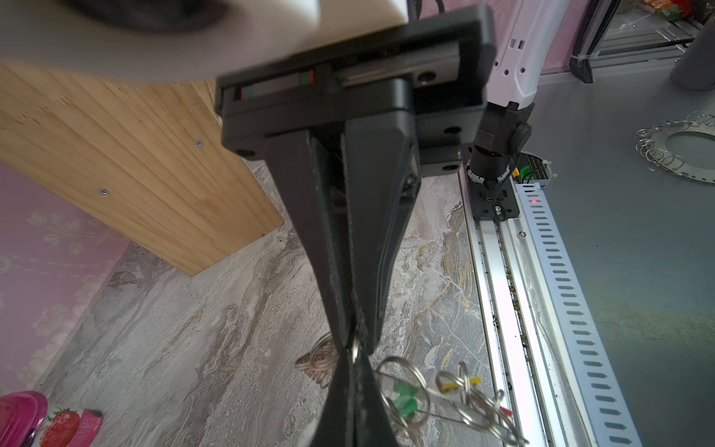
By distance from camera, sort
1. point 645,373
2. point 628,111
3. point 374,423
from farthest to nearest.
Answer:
point 628,111
point 645,373
point 374,423

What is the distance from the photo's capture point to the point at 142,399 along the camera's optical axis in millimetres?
373

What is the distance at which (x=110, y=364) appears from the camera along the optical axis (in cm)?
41.3

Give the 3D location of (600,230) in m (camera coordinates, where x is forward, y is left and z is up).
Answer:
(0.377, -0.371, -0.016)

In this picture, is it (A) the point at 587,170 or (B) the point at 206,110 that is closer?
(B) the point at 206,110

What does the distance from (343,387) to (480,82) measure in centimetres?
10.0

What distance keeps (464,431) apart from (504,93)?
15.58 inches

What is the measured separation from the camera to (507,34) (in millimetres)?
311

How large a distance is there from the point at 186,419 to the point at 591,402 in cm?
50.5

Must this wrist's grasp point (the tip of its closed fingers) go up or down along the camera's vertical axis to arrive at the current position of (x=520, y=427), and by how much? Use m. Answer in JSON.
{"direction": "down", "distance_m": 0.167}

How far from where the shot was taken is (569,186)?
429 mm

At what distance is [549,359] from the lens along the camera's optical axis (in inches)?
12.03

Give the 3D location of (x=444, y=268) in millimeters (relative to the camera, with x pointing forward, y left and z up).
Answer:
(394, -141, -71)

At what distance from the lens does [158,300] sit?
0.463 meters

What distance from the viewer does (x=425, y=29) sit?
0.074 meters

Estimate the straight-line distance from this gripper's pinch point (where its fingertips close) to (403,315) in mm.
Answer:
293

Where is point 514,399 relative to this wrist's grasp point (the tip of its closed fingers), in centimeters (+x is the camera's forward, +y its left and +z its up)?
(19.9, -18.8, -14.6)

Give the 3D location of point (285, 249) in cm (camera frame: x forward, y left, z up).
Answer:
(47.2, 12.9, -5.4)

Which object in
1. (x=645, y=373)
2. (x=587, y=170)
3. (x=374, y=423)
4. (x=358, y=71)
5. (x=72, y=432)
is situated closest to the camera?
(x=374, y=423)

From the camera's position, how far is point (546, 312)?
33.3cm

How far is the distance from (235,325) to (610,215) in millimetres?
612

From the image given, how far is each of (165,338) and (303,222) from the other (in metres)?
0.483

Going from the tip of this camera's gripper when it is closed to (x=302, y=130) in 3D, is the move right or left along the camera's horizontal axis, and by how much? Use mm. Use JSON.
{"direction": "left", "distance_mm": 17}

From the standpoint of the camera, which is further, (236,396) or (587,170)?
(587,170)

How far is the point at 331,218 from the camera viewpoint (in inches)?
3.56

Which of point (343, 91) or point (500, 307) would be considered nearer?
point (343, 91)

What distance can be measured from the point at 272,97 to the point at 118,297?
0.614m
